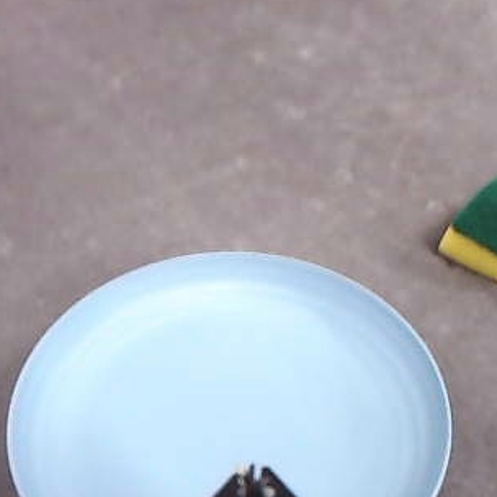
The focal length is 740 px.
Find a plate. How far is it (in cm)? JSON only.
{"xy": [197, 367], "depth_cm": 38.3}
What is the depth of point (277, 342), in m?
0.395
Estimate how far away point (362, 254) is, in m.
0.451
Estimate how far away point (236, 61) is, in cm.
60.1
